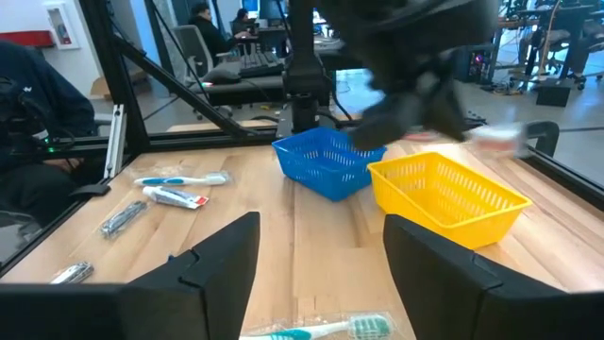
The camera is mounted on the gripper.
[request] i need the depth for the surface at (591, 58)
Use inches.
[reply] 142.3 inches.
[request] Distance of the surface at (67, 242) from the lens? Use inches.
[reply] 15.5 inches.
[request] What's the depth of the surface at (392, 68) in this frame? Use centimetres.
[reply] 25.0 centimetres.
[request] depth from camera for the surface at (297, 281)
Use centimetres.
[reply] 31.3 centimetres.
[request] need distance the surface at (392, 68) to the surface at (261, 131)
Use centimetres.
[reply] 44.2 centimetres.
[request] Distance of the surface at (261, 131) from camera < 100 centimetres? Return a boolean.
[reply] True
